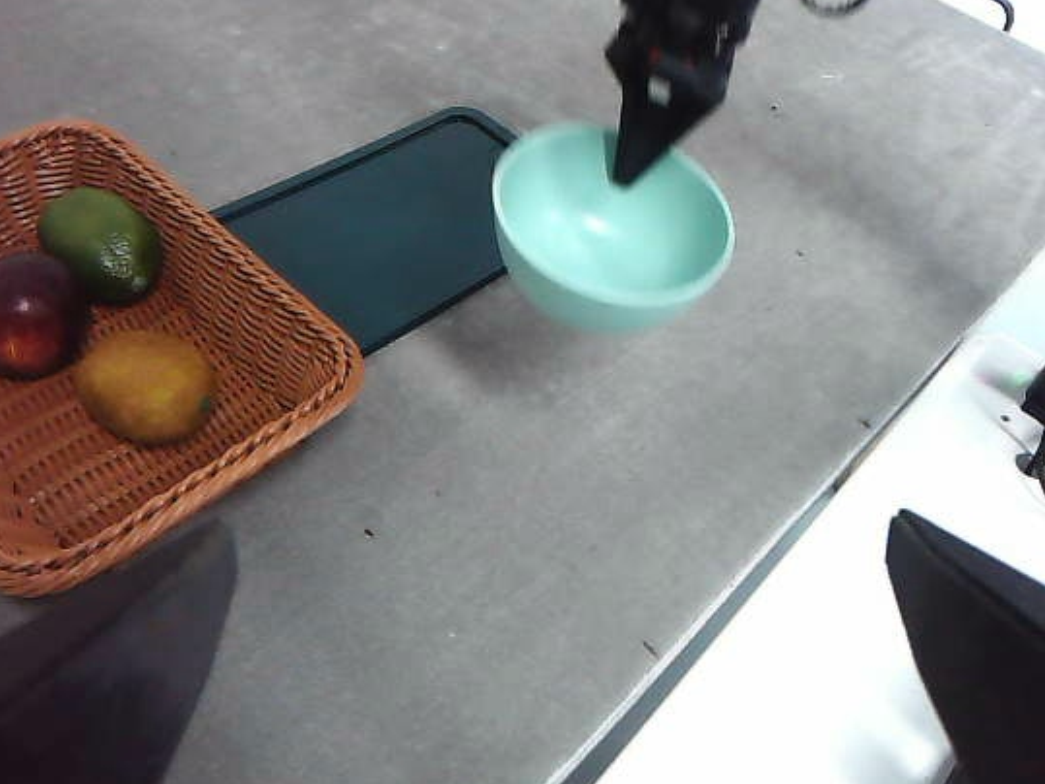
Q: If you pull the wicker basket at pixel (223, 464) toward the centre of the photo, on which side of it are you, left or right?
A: right
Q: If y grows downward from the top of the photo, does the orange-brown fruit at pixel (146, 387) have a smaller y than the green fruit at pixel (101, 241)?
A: no
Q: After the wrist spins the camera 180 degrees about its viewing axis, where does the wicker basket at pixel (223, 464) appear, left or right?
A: right
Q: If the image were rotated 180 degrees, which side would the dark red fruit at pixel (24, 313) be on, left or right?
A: right
